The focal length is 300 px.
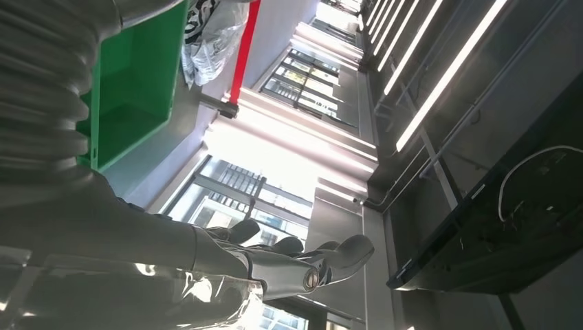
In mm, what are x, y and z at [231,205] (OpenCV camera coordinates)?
(-714, 447, 3579)

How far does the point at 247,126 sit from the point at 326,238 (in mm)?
1629

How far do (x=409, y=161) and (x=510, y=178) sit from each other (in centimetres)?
277.4

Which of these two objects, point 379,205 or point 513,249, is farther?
point 379,205

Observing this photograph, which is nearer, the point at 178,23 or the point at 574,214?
the point at 178,23

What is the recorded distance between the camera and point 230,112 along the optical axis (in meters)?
1.41

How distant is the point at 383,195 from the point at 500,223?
2.85 metres

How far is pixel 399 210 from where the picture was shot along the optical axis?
3.48 m

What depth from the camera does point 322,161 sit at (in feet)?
12.21

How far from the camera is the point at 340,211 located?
3.62 metres

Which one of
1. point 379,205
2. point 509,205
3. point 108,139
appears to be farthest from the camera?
point 379,205

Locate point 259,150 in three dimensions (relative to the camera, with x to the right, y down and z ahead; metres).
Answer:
(-0.377, -0.220, 3.614)

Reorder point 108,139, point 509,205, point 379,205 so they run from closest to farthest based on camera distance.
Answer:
point 108,139
point 509,205
point 379,205

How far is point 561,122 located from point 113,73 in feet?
3.42

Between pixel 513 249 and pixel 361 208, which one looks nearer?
pixel 513 249

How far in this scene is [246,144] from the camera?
358.0 centimetres

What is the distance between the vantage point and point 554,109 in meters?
0.70

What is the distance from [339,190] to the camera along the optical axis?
3781 mm

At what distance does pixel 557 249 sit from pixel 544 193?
0.36m

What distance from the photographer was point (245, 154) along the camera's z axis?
3.67 meters

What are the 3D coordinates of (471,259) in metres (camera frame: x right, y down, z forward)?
(0.620, 0.311, 1.007)

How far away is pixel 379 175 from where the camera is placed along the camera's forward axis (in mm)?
3669

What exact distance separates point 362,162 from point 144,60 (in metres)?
3.27
